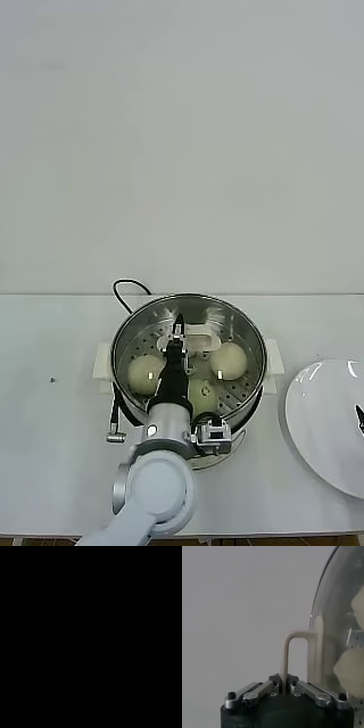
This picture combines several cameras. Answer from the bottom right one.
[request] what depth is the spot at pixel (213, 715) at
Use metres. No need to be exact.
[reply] 0.47m
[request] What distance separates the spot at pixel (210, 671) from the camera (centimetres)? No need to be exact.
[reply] 47cm
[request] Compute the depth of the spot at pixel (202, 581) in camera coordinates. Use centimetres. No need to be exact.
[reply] 49cm
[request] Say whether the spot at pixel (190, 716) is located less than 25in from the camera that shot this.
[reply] yep
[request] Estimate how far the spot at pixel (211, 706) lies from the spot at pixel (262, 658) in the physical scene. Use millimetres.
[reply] 196mm
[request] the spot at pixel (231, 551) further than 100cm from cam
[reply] nope
